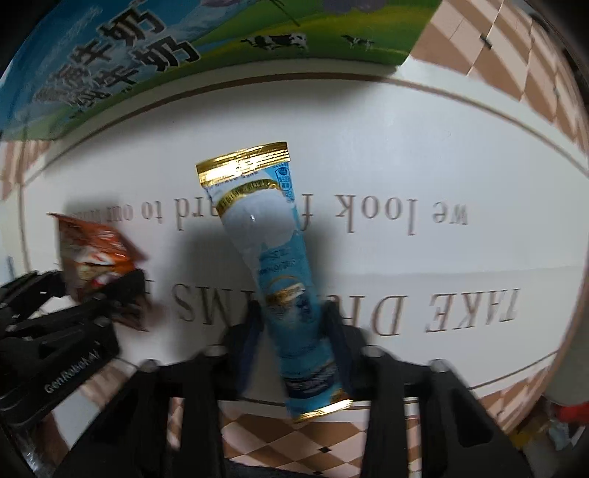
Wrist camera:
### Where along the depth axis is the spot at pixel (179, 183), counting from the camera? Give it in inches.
4.2 inches

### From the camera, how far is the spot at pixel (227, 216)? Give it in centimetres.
9.3 centimetres

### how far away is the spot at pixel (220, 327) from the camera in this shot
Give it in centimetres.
12.7 centimetres

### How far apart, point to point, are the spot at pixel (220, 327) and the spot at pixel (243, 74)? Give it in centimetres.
14.5 centimetres

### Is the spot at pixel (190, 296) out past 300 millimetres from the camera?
no

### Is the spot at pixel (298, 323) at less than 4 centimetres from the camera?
no

